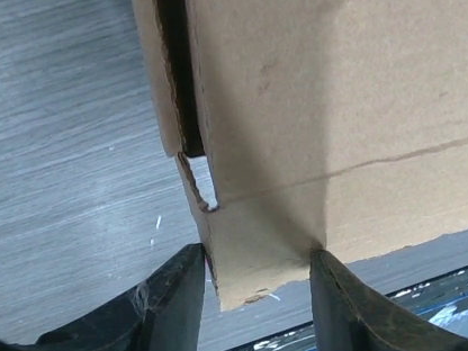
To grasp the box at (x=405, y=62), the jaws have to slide right.
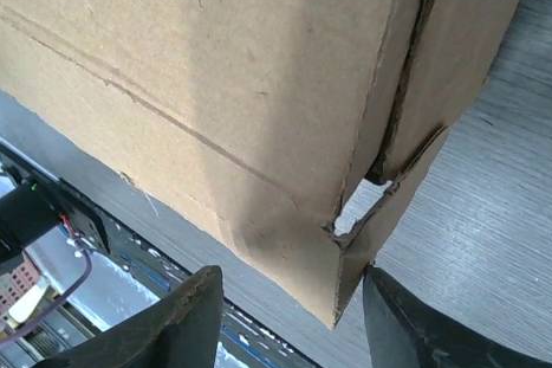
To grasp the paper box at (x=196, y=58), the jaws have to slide left.
